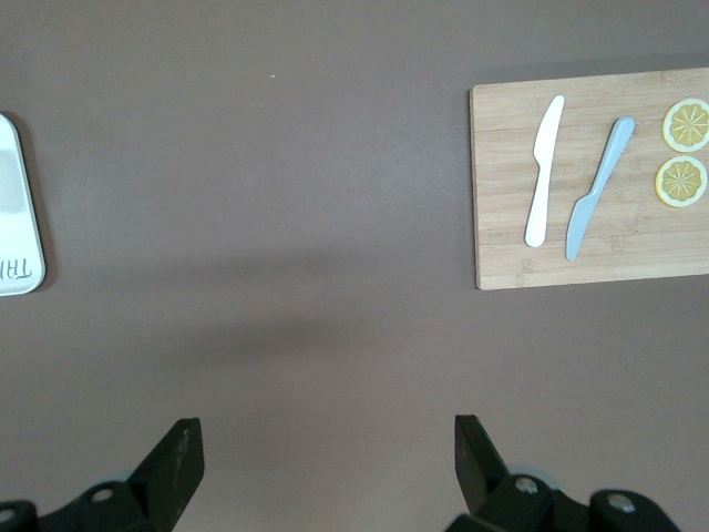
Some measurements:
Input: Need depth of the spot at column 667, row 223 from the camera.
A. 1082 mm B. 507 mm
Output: B. 507 mm
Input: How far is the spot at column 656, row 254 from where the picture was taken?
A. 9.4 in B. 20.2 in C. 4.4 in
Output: B. 20.2 in
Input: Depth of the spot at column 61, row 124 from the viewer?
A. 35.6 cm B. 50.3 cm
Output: B. 50.3 cm
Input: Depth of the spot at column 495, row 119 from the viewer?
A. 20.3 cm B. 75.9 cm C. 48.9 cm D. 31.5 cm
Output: C. 48.9 cm
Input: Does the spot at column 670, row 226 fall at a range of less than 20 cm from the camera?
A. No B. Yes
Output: A. No
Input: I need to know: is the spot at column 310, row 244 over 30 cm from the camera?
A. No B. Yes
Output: B. Yes
